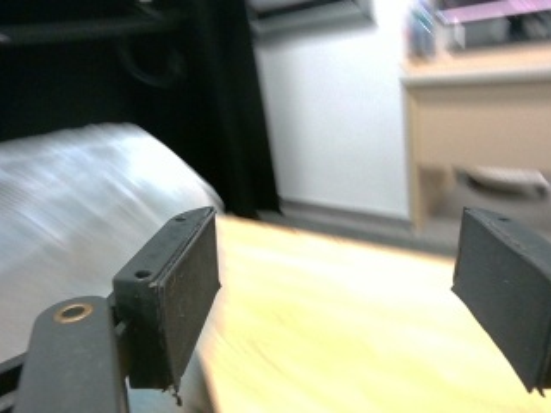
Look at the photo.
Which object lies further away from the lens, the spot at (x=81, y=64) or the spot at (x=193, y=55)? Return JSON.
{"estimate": "spot at (x=193, y=55)"}

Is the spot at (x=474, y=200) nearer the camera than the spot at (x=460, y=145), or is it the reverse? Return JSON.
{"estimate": "spot at (x=460, y=145)"}

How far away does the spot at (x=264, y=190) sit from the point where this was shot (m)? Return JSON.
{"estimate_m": 1.83}

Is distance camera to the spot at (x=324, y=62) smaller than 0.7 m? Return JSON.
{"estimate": false}

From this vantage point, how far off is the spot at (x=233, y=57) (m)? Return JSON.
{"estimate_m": 1.56}

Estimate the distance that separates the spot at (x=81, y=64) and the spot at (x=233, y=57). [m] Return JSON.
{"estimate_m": 0.56}

